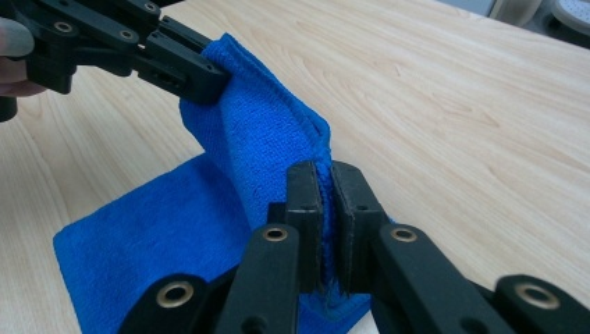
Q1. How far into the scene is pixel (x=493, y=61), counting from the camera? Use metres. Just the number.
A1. 0.312

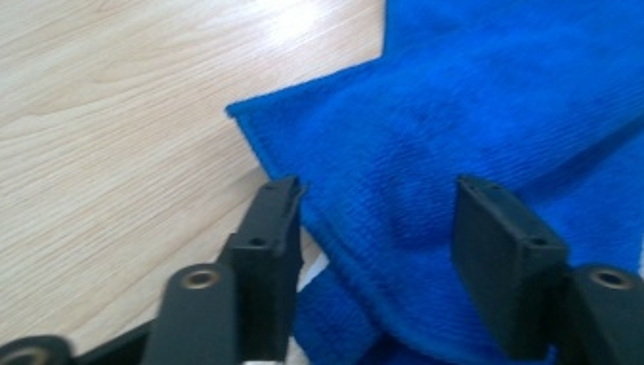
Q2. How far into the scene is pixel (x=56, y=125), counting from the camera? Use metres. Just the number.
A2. 0.184

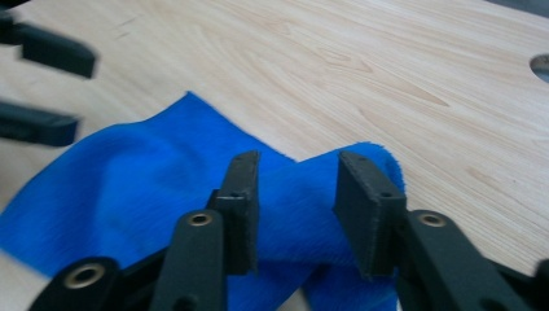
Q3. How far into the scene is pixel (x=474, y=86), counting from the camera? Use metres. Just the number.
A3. 0.248

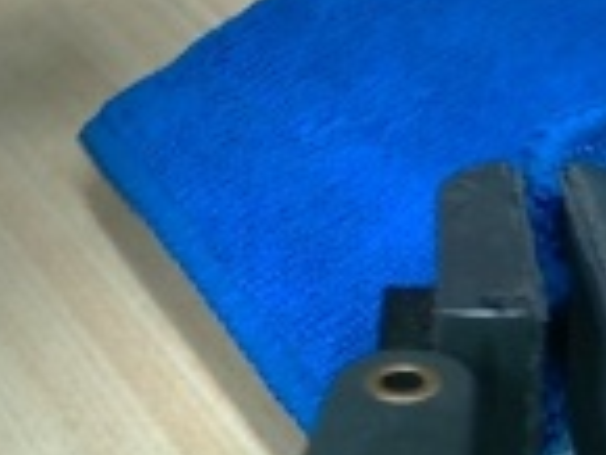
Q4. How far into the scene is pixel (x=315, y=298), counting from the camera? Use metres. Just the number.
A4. 0.143

